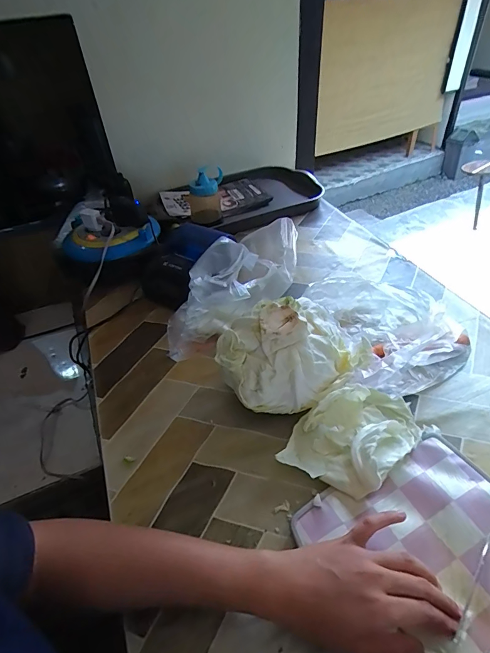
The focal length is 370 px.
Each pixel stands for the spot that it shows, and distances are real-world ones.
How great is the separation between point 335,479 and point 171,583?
0.182 metres

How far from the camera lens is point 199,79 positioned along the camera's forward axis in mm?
666

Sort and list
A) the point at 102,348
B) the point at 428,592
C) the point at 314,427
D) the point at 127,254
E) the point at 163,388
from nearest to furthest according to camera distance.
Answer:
the point at 428,592 → the point at 314,427 → the point at 163,388 → the point at 102,348 → the point at 127,254

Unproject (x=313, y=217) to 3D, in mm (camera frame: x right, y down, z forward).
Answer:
(165, -262, 899)

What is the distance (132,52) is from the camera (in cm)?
44.1

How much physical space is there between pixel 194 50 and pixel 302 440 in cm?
61.4

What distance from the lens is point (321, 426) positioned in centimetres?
45.6

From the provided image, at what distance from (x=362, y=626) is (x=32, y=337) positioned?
832mm

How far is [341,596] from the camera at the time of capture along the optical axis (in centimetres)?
28.5

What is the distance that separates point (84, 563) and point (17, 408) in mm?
513

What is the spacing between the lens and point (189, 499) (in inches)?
15.61

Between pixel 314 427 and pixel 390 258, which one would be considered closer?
pixel 314 427

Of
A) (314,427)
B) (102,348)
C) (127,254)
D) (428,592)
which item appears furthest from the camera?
(127,254)

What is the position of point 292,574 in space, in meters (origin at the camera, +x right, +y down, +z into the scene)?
(0.038, 0.198, 0.297)

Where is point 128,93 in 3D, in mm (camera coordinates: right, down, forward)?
(-195, -388, 622)

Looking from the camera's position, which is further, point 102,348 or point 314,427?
point 102,348

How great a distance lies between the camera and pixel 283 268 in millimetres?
523

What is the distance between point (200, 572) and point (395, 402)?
11.70 inches

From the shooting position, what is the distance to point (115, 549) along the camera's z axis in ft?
1.009

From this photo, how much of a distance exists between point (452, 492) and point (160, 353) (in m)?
0.403

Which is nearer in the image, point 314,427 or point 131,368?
point 314,427

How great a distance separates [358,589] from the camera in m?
0.286

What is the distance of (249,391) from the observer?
0.429 meters
